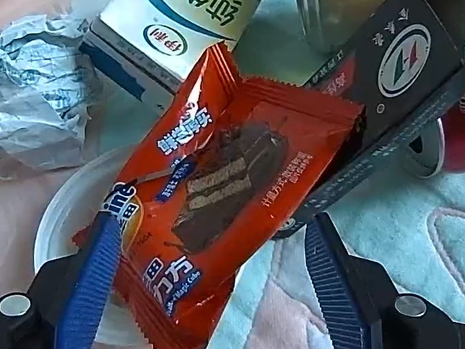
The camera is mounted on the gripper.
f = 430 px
How long is the orange wafer wrapper please?
Answer:
10.1cm
What's the range from the camera to the orange wafer wrapper?
Answer:
15.1cm
